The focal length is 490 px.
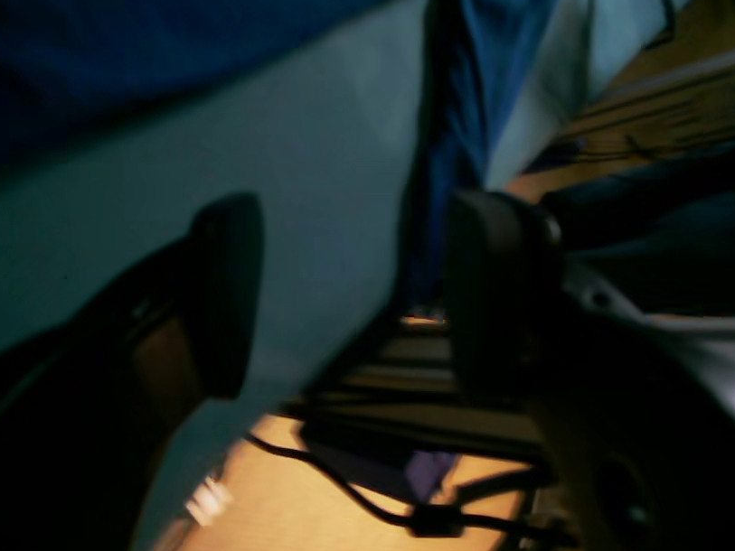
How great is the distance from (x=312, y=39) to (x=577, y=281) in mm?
154

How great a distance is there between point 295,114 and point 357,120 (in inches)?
1.37

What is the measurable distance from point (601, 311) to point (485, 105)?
206 millimetres

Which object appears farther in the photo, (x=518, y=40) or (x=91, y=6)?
(x=518, y=40)

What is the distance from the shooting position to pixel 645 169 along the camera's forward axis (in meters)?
0.95

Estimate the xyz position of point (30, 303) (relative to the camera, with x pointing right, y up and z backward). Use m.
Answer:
(-0.082, -0.007, -0.119)

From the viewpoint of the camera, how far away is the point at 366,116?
213mm

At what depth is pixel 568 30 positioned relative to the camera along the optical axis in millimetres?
412

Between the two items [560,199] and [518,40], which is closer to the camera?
[518,40]

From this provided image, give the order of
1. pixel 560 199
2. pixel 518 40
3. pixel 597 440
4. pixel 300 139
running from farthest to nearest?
1. pixel 560 199
2. pixel 518 40
3. pixel 300 139
4. pixel 597 440

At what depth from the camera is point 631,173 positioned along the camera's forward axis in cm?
97.3

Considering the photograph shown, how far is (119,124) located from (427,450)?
28.4 centimetres

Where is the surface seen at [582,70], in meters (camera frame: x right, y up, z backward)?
(0.191, 0.183, -0.431)

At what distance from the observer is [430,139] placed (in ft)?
0.79

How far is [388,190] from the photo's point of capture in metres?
0.22

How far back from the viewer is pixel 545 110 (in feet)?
1.19

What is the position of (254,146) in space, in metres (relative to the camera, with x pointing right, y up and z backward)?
(-0.039, 0.045, -0.169)

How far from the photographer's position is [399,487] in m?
0.35

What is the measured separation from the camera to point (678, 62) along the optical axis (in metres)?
0.77

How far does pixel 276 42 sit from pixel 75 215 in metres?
0.09

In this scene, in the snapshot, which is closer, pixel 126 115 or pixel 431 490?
pixel 126 115

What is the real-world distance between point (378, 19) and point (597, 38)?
0.34 meters

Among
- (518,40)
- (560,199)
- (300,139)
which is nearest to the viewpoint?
(300,139)
